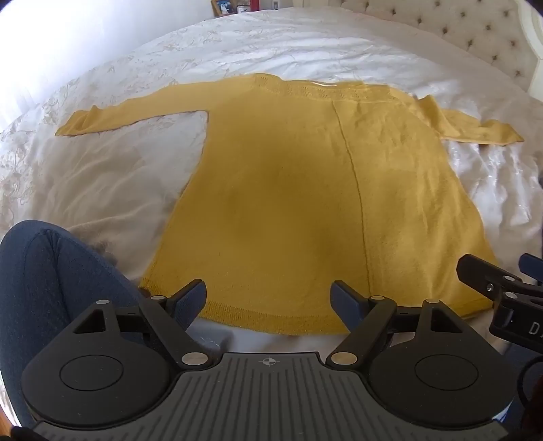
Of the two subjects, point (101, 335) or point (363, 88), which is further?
point (363, 88)

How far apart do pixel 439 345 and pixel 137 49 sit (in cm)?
98.6

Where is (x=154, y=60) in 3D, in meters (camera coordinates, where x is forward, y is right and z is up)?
(0.562, -0.328, 0.479)

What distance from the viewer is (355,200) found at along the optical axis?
27.6 cm

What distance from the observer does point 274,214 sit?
0.267m

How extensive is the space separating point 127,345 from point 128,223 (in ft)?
0.779

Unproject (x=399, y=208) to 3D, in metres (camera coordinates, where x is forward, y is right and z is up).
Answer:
(0.271, 0.155, 0.021)

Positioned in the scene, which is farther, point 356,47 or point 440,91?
point 356,47

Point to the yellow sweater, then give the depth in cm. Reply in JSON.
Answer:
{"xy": [288, 204], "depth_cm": 27.4}

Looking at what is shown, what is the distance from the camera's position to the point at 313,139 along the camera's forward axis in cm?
33.7

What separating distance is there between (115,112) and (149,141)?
171 millimetres

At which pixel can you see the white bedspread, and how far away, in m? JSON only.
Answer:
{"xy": [101, 190], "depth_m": 0.297}

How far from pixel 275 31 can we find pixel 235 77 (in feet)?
1.374

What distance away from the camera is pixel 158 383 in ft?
0.159

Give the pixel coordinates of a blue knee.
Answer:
(51,282)

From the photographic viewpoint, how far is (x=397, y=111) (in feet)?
1.300

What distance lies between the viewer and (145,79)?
491 millimetres

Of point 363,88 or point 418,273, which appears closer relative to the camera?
point 418,273

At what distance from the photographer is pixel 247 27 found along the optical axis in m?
0.710

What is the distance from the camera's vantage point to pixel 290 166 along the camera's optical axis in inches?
12.03
